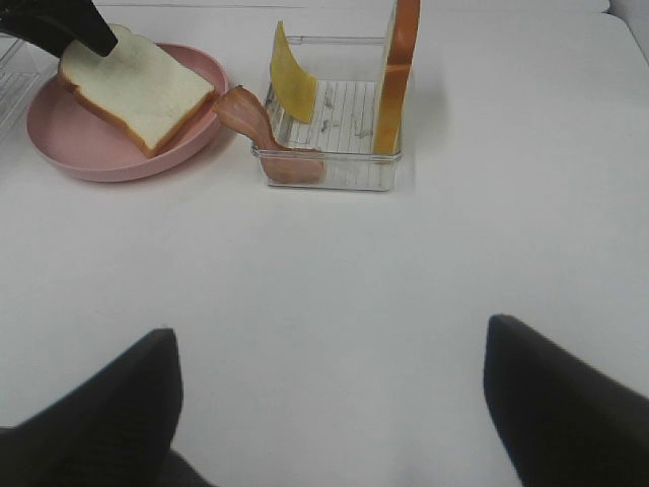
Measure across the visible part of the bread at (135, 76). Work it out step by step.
True size ≈ 9.7 cm
Opposite edges: (102, 118), (159, 47)
Size in the image = sqrt((159 - 102)^2 + (118 - 47)^2) = 91 px
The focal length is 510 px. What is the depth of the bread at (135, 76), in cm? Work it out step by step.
Depth = focal length * true size / size in the image = 510 * 9.7 / 91 = 54.4 cm
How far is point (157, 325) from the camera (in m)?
0.390
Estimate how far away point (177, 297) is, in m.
0.405
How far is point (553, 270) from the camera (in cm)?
40.8
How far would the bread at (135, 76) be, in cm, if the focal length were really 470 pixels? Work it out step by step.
Depth = focal length * true size / size in the image = 470 * 9.7 / 91 = 50.1 cm
